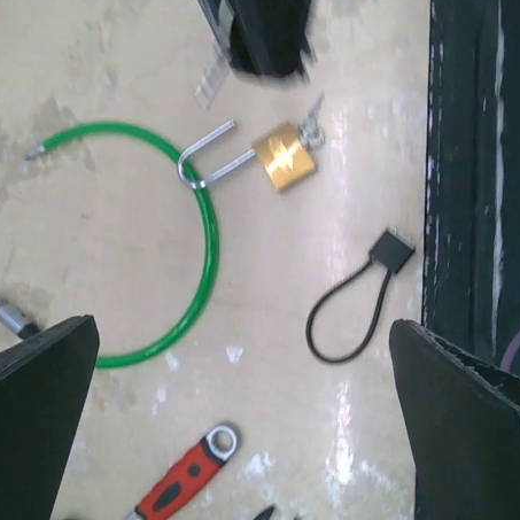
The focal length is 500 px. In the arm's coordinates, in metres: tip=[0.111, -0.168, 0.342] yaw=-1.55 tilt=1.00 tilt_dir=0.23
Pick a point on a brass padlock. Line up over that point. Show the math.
Brass padlock: at (282, 149)
Where the gripper would land: (365, 318)
Gap right in the picture ≈ -0.077 m
Gap up in the picture ≈ 0.168 m
Picture right, in the arm's axes = (cos(yaw), sin(yaw)) = (cos(-1.55), sin(-1.55)) = (0.021, -1.000)
Picture up, in the arm's axes = (-sin(yaw), cos(yaw)) = (1.000, 0.021)
Move = gap right * picture right + gap up * picture up = -0.077 * (0.021, -1.000) + 0.168 * (1.000, 0.021) = (0.166, 0.081) m
Target = tip + move = (0.111, -0.168) + (0.166, 0.081) = (0.277, -0.087) m
Distance to move = sqrt(0.166^2 + 0.081^2) = 0.185 m
Lined up before moving (within 0.02 m)? 0.185 >= 0.02, so no
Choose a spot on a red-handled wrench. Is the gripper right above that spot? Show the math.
Red-handled wrench: at (208, 456)
Where the gripper would land: (365, 318)
Gap right in the picture ≈ -0.152 m
Gap up in the picture ≈ -0.134 m
Picture right, in the arm's axes = (cos(yaw), sin(yaw)) = (cos(-1.55), sin(-1.55)) = (0.021, -1.000)
Picture up, in the arm's axes = (-sin(yaw), cos(yaw)) = (1.000, 0.021)
Move = gap right * picture right + gap up * picture up = -0.152 * (0.021, -1.000) + (-0.134) * (1.000, 0.021) = (-0.137, 0.149) m
Target = tip + move = (0.111, -0.168) + (-0.137, 0.149) = (-0.026, -0.019) m
Distance to move = sqrt((-0.137)^2 + 0.149^2) = 0.202 m
Lined up (within 0.02 m)? 0.202 >= 0.02, so no
